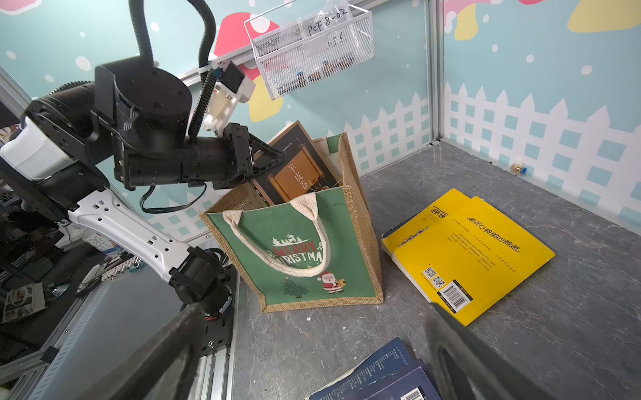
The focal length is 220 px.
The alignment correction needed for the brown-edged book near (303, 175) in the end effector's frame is 23 mm to the left and 62 mm down.
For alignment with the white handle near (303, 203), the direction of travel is left.
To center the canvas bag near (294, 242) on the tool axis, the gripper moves 34 mm to the left and 134 mm down.
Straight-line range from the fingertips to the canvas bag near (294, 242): 260 mm.
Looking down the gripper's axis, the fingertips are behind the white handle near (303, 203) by 199 mm.
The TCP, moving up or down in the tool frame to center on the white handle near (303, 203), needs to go 57 mm down.
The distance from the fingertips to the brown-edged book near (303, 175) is 311 mm.
